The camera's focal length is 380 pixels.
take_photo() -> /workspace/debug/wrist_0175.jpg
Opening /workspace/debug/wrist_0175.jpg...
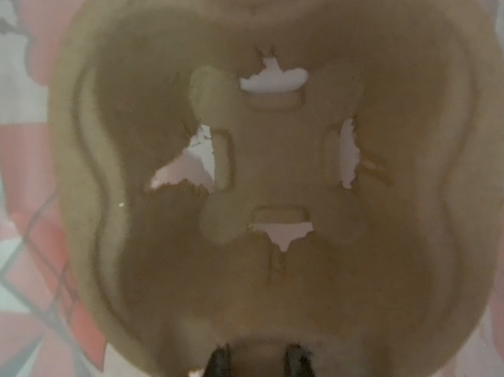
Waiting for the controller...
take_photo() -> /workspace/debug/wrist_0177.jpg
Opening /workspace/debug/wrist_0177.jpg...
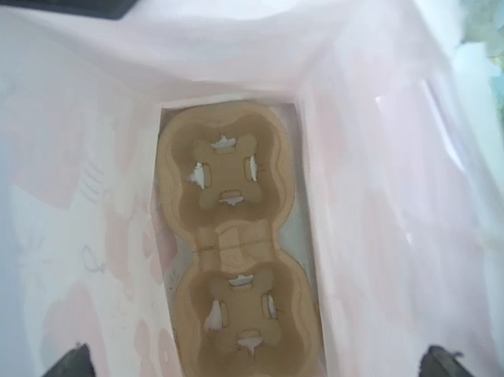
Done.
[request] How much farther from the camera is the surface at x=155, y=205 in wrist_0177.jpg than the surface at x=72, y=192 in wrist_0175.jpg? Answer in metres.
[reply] 0.206 metres
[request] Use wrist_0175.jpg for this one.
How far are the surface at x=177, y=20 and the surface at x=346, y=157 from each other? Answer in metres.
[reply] 0.071 metres
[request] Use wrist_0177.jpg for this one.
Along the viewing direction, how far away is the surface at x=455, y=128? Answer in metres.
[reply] 0.088 metres
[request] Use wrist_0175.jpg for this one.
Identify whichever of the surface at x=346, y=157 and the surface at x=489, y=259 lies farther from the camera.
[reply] the surface at x=346, y=157
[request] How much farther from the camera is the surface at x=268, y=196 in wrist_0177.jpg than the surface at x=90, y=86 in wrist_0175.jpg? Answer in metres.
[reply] 0.244 metres
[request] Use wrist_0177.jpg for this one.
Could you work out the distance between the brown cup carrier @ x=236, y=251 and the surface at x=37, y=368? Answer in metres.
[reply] 0.182 metres
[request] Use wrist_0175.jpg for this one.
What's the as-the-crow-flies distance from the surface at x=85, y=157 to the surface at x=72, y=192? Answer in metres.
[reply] 0.009 metres
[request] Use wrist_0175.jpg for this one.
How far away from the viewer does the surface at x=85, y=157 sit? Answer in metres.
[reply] 0.089 metres
